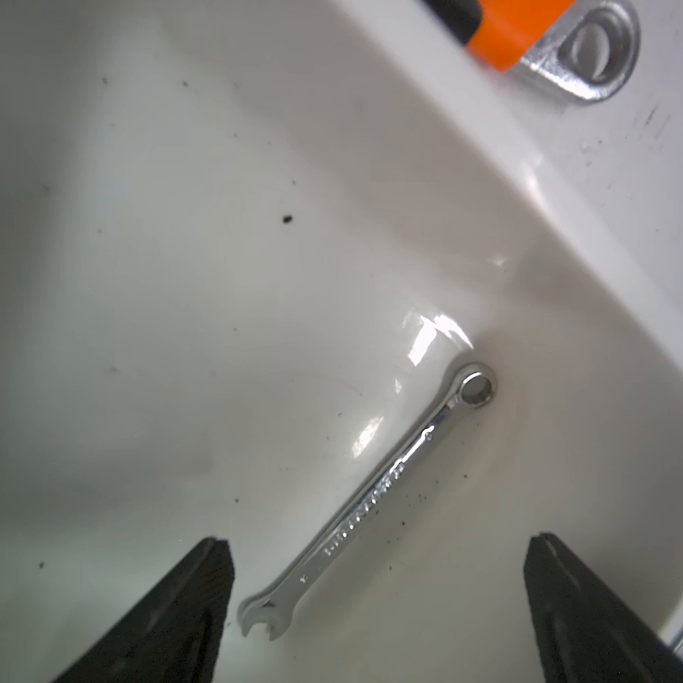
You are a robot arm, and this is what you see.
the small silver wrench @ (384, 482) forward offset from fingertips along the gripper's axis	33 millimetres
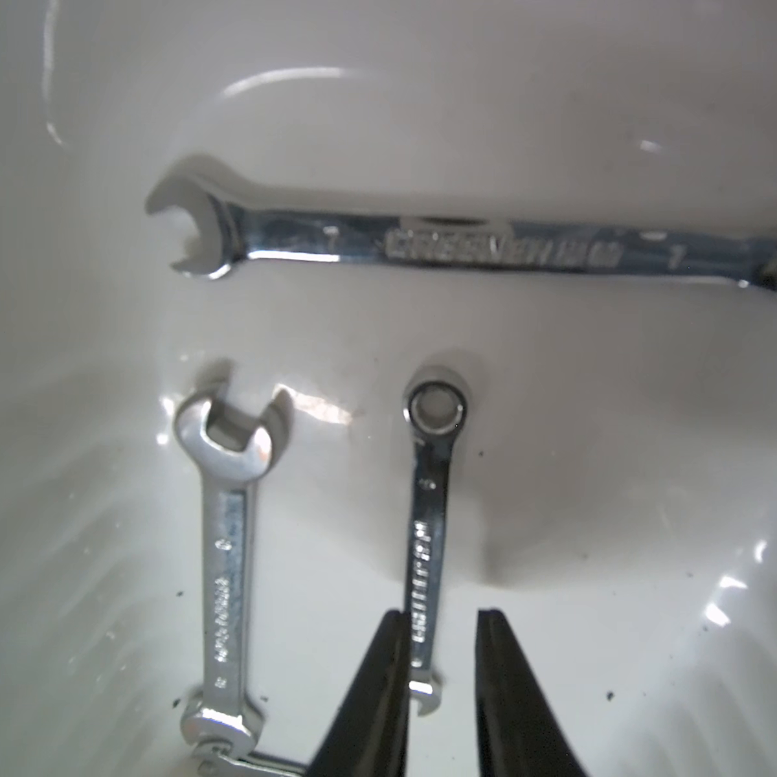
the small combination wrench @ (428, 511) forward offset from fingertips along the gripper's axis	12 millimetres
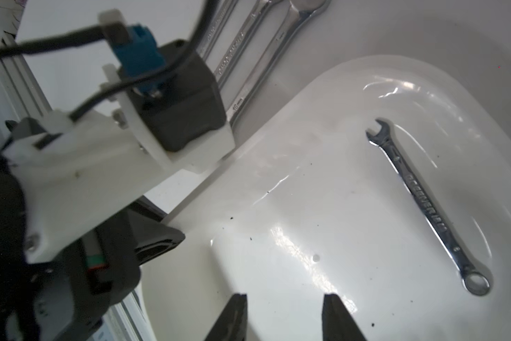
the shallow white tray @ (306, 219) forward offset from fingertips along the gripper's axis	92 millimetres
